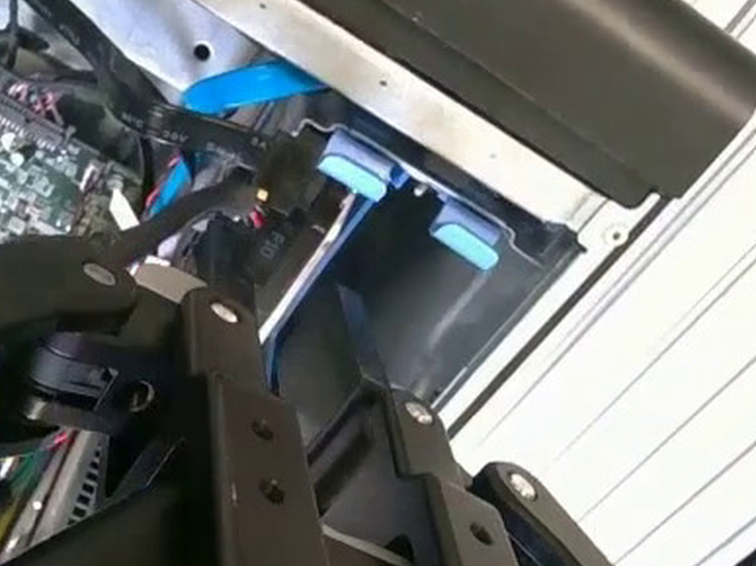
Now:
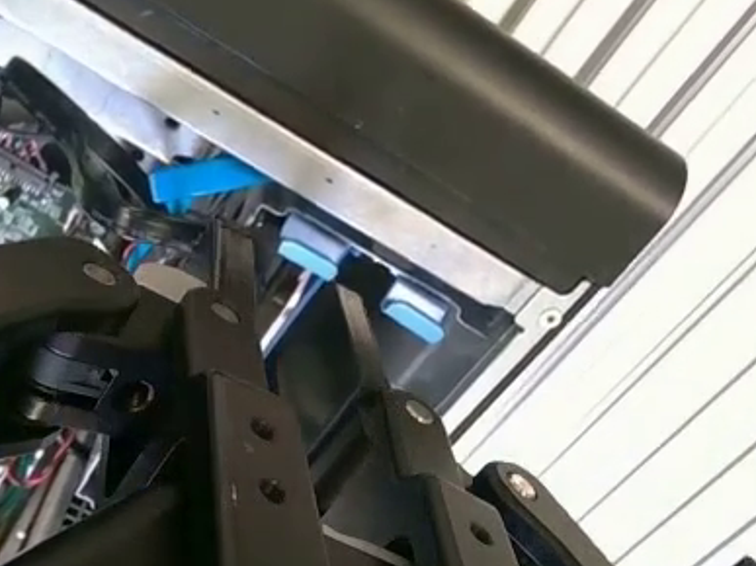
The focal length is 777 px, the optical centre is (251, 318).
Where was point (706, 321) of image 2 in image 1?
[743, 281]
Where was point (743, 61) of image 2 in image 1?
out of view
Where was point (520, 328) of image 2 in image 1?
[582, 248]
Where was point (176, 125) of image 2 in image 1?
[206, 53]
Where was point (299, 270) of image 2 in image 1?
[344, 192]
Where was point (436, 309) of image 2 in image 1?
[489, 233]
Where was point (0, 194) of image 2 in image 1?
[15, 151]
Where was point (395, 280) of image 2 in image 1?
[444, 204]
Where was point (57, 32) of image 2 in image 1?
out of view
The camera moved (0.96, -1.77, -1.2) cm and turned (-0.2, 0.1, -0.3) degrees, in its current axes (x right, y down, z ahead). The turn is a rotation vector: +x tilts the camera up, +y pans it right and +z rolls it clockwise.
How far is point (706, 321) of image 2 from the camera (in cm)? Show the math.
Same point in image 1: (743, 281)
Lens distortion: small
Corrected for the turn = (743, 281) rotated by (0.2, -0.1, 0.3) degrees = (741, 281)
Parallax in y = 281 - 321 = -40 px
Pixels from centre = 281 - 318 = -37 px
Depth = (focal length · move down - pixels from centre · move ahead) / parallax = (777 · (-1.77) - (-37) · (-1.2)) / (-40) = (-1375.29 - 44.4) / (-40) = -1419.69 / (-40) = 35.5 cm
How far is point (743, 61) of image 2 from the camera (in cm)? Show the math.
Same point in image 1: out of view, so can't triangulate
Depth by eye ≈ 30.2 cm
